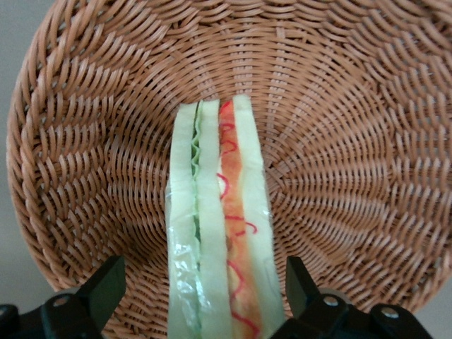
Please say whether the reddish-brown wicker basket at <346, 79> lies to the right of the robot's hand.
yes
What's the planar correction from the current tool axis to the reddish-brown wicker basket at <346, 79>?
You'd move 9.4 centimetres to the right and 11.1 centimetres up.
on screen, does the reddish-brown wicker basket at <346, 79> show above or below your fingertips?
In the image, the reddish-brown wicker basket at <346, 79> is above the fingertips.
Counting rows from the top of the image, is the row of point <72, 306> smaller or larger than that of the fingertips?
The row number is larger for point <72, 306>.
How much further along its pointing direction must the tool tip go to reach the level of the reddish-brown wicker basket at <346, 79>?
About 4.3 centimetres, forward only.
